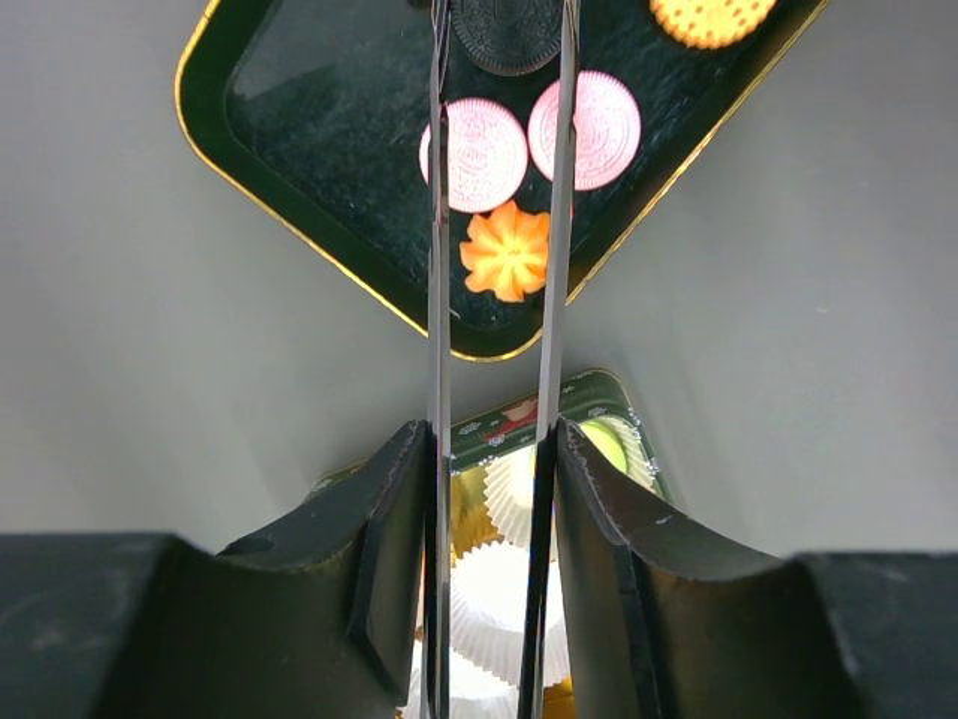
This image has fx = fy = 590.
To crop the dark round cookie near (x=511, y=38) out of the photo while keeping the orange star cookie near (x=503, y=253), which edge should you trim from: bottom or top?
top

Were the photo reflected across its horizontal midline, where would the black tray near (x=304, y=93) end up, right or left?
left

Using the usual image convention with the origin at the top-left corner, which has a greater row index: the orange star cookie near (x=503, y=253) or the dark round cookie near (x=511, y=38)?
the orange star cookie

